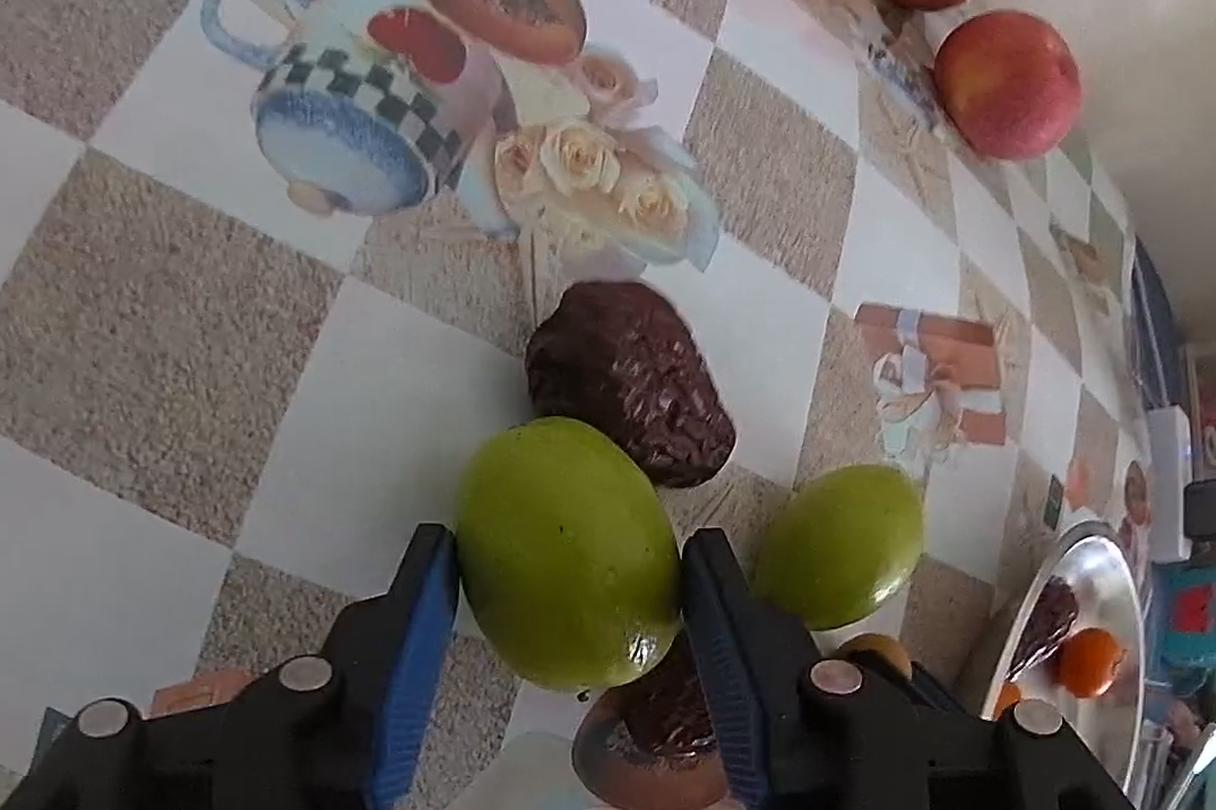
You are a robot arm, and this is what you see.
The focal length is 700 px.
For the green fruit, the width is 3.6 cm.
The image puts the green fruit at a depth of 10.4 cm.
